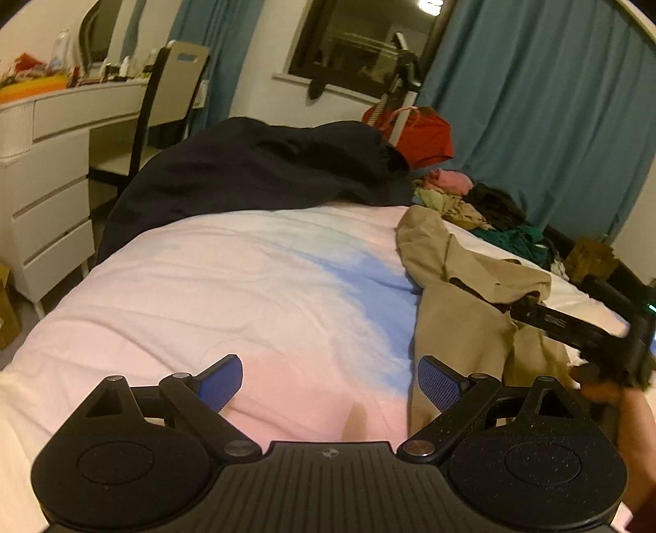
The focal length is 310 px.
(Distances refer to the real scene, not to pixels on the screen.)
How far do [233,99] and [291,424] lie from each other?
1.820 meters

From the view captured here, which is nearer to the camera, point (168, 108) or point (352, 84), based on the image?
point (168, 108)

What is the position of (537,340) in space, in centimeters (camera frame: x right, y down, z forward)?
(24.4, 7.1, 30.1)

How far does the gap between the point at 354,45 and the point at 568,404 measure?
191.6 cm

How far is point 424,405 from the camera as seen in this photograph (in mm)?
223

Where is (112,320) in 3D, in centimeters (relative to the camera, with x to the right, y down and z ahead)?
(-16.3, 2.9, 17.9)

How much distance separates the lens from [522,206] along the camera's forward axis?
4.743 feet

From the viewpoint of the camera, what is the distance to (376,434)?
20.0cm

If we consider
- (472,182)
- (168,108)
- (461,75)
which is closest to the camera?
(168,108)

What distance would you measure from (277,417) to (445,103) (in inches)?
60.05

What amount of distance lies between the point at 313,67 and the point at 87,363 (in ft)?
5.842

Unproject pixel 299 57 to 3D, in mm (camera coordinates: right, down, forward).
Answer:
(-199, -1309, 1411)

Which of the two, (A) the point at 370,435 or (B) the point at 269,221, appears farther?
(B) the point at 269,221

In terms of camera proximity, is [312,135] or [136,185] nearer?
[136,185]

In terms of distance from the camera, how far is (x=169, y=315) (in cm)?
20.9

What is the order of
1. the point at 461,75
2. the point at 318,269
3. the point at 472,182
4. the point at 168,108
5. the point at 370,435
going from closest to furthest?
1. the point at 370,435
2. the point at 318,269
3. the point at 168,108
4. the point at 461,75
5. the point at 472,182

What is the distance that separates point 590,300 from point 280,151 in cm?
78.0

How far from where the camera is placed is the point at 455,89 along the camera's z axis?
118.0 centimetres

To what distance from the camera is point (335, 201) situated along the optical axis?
1.477 ft

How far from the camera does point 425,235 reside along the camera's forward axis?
0.410 meters

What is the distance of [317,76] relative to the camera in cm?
140.5

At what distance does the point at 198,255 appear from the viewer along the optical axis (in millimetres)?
267

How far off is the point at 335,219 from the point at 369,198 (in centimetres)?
10.6
